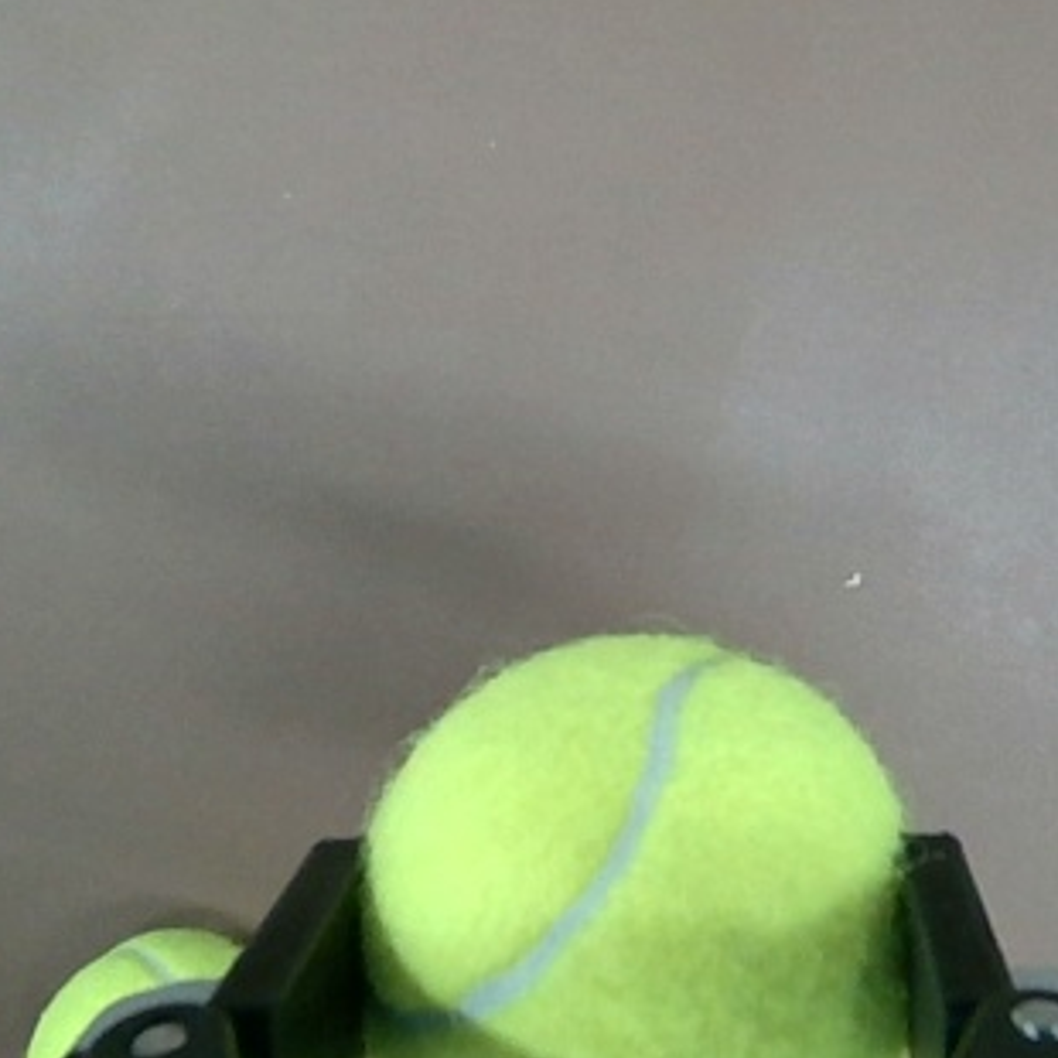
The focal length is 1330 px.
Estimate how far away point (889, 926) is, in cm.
13.8
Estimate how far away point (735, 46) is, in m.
0.403
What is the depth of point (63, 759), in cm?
40.1
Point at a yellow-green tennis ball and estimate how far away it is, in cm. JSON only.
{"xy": [636, 1015], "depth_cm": 12.2}
